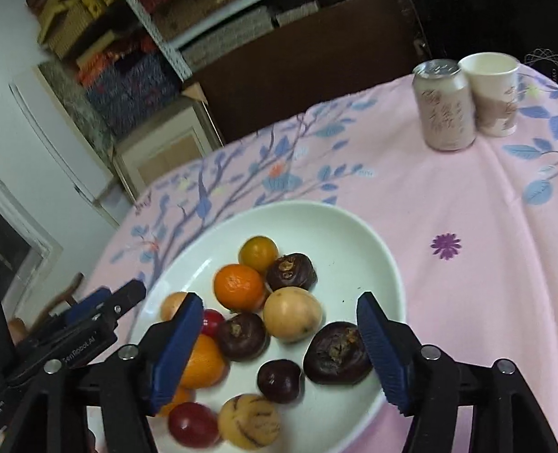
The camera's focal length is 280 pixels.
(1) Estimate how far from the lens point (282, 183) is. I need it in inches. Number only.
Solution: 14.2
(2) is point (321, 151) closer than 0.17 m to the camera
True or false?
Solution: false
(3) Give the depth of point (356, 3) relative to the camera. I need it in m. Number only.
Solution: 0.697
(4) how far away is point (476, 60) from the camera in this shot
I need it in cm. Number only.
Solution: 21.4
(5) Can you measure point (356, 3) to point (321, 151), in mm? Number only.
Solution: 757
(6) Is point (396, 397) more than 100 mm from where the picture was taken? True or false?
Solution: false
